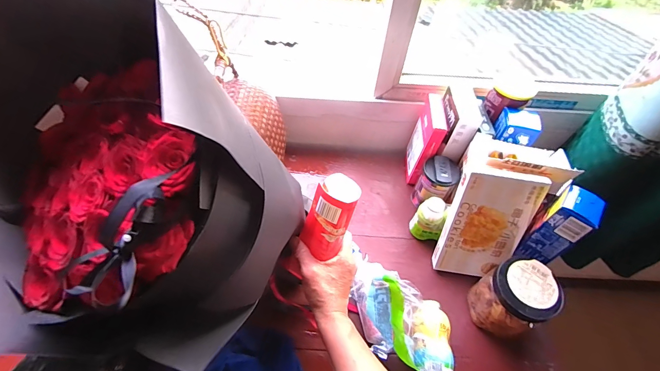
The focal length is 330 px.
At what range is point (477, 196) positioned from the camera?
0.489 metres

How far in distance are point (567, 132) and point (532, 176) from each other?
323mm

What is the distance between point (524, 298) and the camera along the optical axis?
45.2 cm

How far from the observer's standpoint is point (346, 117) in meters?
0.672

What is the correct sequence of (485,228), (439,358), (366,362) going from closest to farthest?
1. (366,362)
2. (439,358)
3. (485,228)

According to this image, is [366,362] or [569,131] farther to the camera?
[569,131]

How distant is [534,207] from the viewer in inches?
19.01

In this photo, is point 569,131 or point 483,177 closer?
point 483,177

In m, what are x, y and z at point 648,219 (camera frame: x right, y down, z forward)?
(0.610, 0.066, 0.632)

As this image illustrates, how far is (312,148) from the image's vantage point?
73.7cm

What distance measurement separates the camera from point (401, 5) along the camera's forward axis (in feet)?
1.683

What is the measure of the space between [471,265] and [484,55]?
39.0cm

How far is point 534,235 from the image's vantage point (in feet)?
1.640

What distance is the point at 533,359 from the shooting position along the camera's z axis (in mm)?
508

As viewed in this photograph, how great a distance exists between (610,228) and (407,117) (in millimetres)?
482

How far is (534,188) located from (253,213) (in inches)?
15.75

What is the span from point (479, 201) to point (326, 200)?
0.248 m

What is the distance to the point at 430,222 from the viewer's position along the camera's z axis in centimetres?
57.2

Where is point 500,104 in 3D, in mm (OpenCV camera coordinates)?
(296, -140, 575)

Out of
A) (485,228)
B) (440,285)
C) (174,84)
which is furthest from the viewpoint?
(440,285)

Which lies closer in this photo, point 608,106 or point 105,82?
point 105,82

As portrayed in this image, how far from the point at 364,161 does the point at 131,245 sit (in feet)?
1.815

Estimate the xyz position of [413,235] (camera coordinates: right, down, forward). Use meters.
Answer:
(0.155, 0.093, 0.617)
